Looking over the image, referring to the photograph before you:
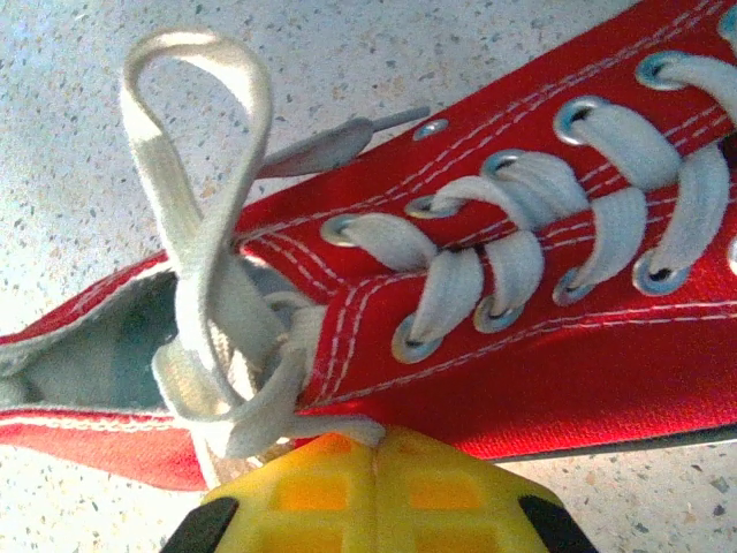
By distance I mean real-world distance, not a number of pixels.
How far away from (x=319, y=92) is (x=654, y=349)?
0.12 metres

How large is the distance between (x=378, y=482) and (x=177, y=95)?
0.555 ft

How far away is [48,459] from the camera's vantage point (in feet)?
0.58

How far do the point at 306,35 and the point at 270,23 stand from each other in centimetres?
1.8

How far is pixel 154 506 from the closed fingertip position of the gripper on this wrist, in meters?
0.11

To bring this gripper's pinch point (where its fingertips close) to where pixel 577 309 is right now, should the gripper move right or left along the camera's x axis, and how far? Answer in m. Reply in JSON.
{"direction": "right", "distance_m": 0.036}

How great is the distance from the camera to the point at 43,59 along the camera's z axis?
8.28 inches

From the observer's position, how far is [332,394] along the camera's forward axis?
0.07 m

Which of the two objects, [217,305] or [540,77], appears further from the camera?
[540,77]

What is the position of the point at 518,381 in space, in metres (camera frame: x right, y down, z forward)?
(0.029, 0.019, 0.087)

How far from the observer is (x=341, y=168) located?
0.311 feet

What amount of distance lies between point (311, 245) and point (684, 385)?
7.0cm

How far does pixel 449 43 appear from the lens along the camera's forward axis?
13.8 cm

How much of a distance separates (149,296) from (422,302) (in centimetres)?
6.2

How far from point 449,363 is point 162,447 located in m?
0.07

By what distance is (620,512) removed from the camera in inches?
4.23

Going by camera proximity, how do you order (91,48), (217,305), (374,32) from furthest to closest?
(91,48), (374,32), (217,305)

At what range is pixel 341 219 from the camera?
0.07 meters

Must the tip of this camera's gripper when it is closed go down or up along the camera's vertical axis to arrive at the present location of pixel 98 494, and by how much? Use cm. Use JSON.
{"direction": "down", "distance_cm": 4.5}

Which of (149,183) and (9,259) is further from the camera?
(9,259)

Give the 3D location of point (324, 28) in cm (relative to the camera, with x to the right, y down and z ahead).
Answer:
(-1.6, -8.8, 15.5)

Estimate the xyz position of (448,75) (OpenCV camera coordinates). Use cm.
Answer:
(2.4, -6.3, 13.7)

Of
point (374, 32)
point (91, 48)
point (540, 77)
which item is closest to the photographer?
point (540, 77)

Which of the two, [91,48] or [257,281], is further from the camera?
[91,48]

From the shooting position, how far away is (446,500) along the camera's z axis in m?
0.07

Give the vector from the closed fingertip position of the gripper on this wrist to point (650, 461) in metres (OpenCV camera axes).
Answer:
(0.065, 0.008, 0.014)

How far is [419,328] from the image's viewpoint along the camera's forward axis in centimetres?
6.7
